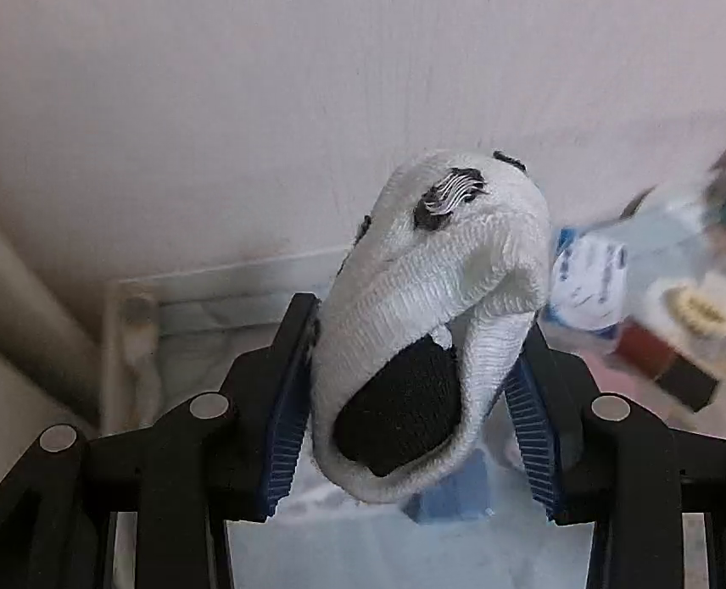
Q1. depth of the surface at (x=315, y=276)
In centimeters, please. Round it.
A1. about 35 centimeters

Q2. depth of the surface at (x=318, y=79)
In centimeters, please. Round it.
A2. about 23 centimeters

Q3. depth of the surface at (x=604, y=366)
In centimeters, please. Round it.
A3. about 31 centimeters

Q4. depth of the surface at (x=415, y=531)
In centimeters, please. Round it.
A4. about 28 centimeters

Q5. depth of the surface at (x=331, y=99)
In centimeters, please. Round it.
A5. about 24 centimeters

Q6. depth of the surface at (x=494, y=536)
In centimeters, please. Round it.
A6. about 27 centimeters

